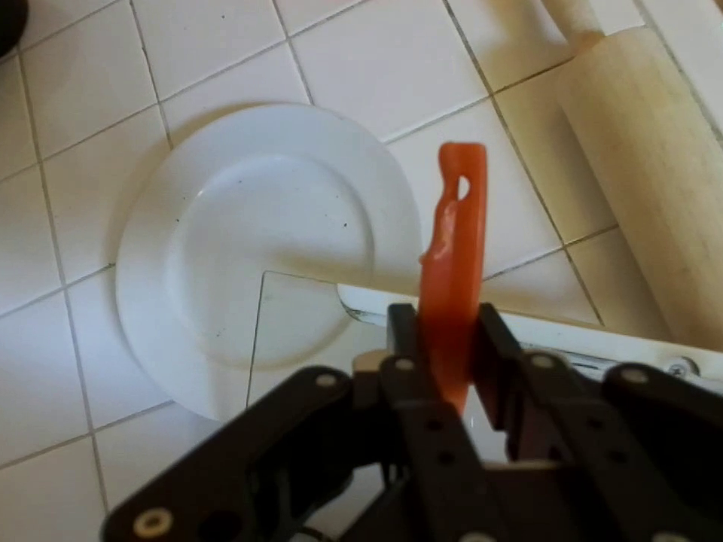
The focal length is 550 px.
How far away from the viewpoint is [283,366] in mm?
338

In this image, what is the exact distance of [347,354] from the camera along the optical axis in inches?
12.84

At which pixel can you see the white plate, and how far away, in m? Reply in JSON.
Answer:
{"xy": [269, 202], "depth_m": 0.374}

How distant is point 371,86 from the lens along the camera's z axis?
15.24 inches

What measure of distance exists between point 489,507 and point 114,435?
36.0 centimetres

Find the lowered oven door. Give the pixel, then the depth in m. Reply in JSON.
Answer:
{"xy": [581, 341], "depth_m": 0.248}

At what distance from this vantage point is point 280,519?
0.332 feet

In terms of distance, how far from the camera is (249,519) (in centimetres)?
8.4

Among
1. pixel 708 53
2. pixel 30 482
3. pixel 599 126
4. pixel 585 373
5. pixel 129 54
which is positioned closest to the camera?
pixel 585 373

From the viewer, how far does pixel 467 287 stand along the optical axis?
0.159 meters

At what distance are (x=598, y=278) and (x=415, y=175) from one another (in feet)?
0.422

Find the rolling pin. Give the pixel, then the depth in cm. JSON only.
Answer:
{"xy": [676, 192], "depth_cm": 27.1}

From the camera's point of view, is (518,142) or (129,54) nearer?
(518,142)

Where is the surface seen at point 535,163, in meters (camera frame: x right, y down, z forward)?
(0.108, -0.067, 0.348)

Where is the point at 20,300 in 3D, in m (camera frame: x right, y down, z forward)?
(-0.262, 0.023, 0.417)

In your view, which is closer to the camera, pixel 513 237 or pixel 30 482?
pixel 513 237

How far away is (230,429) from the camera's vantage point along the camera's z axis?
10.3 cm

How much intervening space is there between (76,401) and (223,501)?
1.165 ft

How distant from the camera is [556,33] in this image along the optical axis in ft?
1.193

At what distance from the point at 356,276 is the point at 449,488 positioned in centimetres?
27.0
